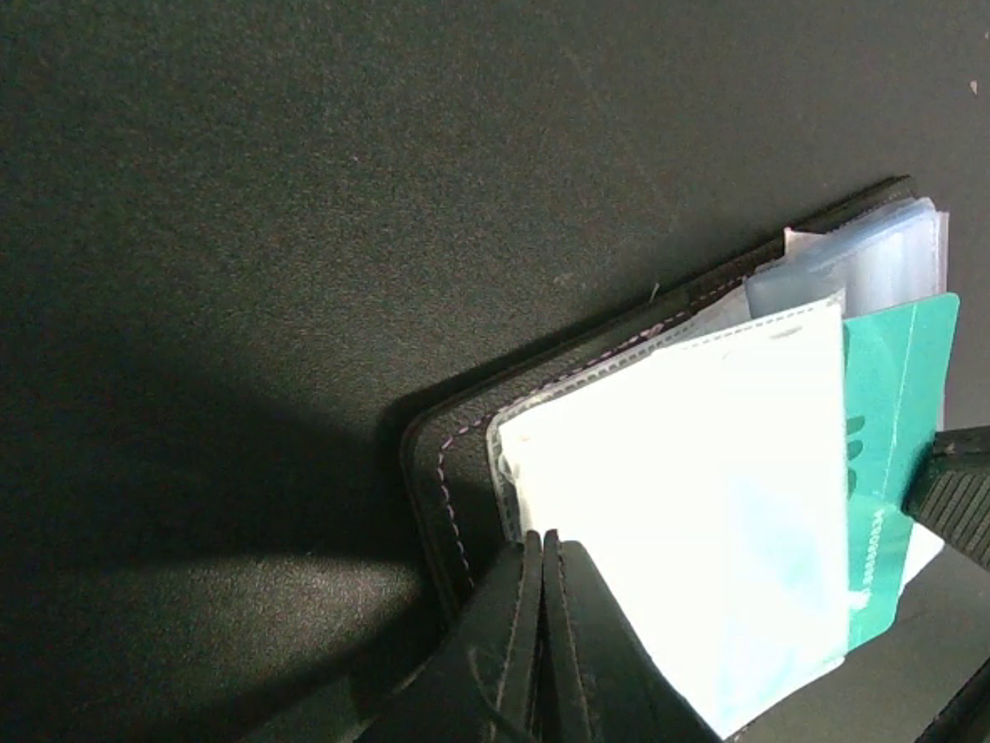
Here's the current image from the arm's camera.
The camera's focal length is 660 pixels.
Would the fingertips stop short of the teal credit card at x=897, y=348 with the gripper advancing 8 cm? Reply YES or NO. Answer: NO
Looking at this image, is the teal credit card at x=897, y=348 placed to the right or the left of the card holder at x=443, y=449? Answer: Right
